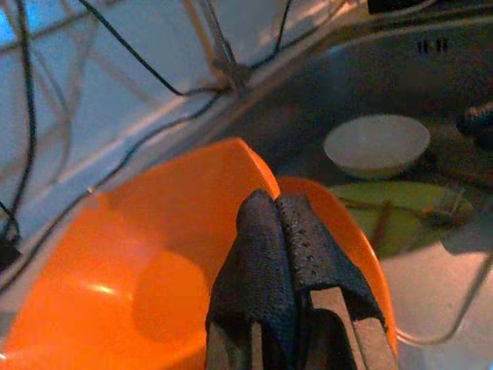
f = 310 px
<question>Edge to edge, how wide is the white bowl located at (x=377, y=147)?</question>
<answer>About 16.1 cm, judging by the image.</answer>
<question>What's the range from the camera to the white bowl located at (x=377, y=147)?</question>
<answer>It's roughly 51.3 cm from the lens.</answer>
